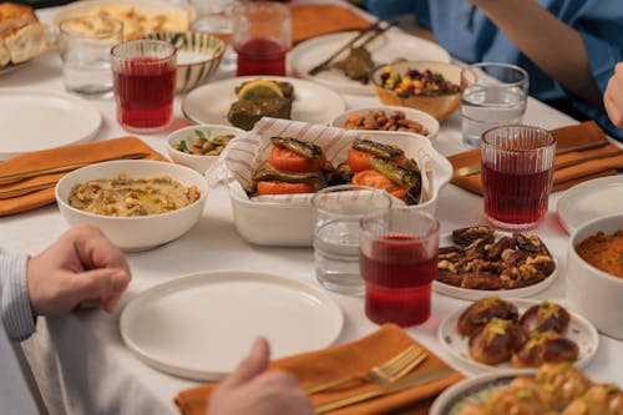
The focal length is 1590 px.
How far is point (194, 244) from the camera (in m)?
1.875
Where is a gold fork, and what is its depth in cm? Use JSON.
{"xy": [380, 370], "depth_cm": 157.9}
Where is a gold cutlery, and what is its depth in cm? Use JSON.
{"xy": [557, 153], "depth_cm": 212.0}
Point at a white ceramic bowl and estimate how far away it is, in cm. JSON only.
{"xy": [300, 216], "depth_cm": 181.4}
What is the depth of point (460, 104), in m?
2.250
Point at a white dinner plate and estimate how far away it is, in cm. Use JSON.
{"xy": [227, 320], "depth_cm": 169.5}
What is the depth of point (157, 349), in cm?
164.0
